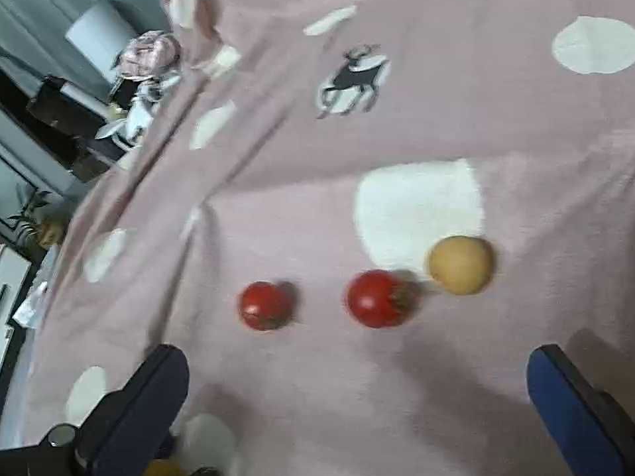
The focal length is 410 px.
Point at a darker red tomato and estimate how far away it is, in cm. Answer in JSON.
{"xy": [380, 301], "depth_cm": 17.9}
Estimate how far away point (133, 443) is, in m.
0.07
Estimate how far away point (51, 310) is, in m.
0.38
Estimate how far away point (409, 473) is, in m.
0.14
